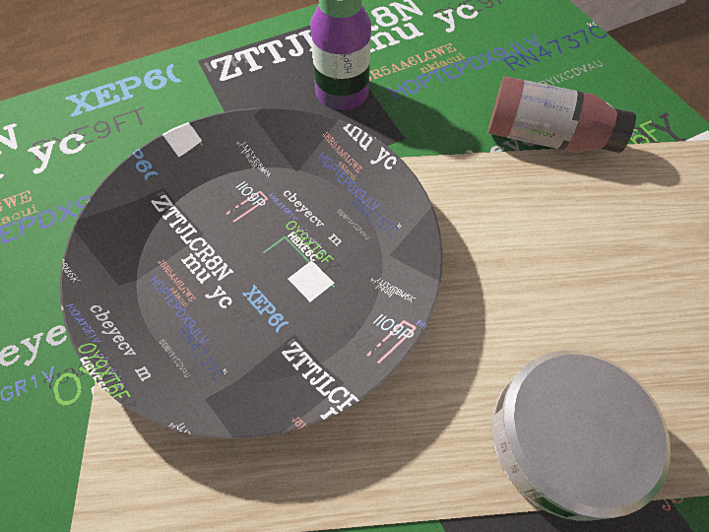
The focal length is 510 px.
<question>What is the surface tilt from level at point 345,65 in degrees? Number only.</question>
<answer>90</answer>
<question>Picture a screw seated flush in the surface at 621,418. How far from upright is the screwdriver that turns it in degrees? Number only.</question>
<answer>0</answer>
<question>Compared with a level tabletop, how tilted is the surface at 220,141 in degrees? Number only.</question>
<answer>35</answer>
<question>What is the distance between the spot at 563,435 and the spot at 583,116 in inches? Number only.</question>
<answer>9</answer>
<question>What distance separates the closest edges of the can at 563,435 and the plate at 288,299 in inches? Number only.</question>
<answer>2</answer>
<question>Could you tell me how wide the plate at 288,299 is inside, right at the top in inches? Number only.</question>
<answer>9</answer>
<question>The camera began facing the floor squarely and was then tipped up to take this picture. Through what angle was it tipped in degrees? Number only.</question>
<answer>29</answer>
